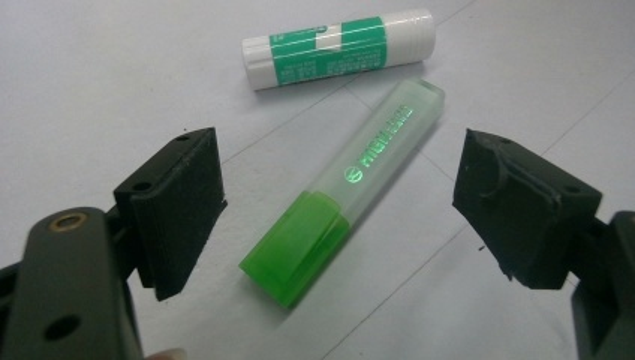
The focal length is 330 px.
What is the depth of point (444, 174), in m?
0.146
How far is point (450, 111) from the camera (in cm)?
16.2
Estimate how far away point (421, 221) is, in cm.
13.7
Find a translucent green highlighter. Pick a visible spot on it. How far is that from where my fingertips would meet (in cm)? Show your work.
Where the fingertips would meet: pixel (331, 165), depth ~ 10.8 cm
Translucent green highlighter: pixel (285, 261), depth ~ 11.8 cm
Forward = object depth - fingertip depth = 11.8 - 10.8 = 1.0 cm
Right of the fingertips ~ -1.6 cm
Down from the fingertips ~ 3.4 cm
Total distance = sqrt(forward**2 + right**2 + down**2) = sqrt(1.0**2 + (-1.6)**2 + 3.4**2) = 3.9 cm
